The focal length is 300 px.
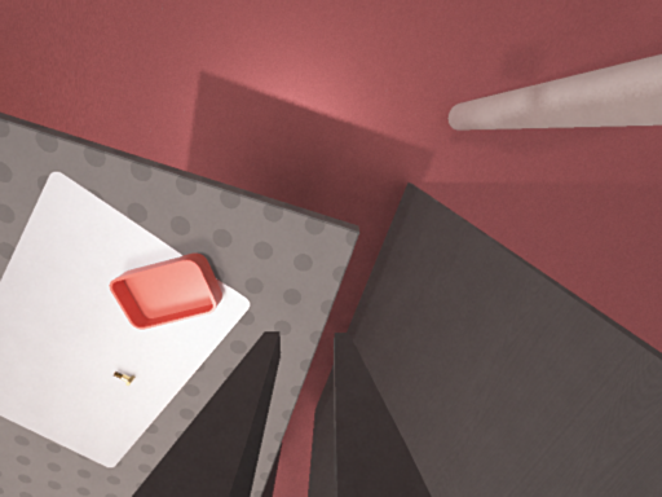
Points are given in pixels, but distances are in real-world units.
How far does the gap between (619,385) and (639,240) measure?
4.603ft

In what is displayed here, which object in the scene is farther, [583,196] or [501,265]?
[583,196]

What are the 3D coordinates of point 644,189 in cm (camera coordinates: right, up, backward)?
(121.9, 22.9, -117.1)

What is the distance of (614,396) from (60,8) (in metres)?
1.662

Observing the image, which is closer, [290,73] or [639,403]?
[639,403]

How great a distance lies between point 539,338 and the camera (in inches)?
14.91

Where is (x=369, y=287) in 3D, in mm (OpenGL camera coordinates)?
(162, -167, -1276)

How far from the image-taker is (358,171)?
1170 millimetres

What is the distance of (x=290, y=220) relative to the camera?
0.354m

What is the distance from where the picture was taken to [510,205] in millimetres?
1204

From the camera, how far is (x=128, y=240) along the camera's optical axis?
0.367m

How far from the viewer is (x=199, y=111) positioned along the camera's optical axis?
1107 millimetres

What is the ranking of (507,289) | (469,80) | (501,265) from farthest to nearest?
(469,80) > (501,265) > (507,289)

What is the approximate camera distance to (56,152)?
0.332 m

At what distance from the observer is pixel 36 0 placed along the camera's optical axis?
99.7 cm

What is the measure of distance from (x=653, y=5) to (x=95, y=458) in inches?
74.17

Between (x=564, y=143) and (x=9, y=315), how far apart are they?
1.559m
